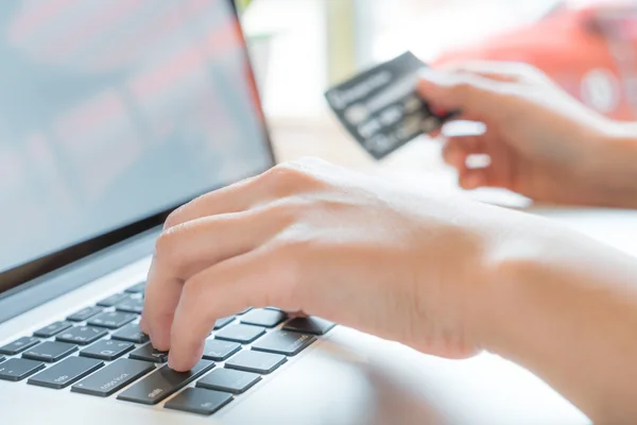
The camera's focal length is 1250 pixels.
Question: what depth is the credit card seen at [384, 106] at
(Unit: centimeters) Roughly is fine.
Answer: Around 74 centimeters.

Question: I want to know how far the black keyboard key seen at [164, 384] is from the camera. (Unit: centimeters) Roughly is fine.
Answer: Around 51 centimeters.

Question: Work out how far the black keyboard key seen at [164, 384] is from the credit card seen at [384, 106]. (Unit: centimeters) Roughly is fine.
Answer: Around 29 centimeters.

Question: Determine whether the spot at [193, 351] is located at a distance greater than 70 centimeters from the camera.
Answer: Nope.

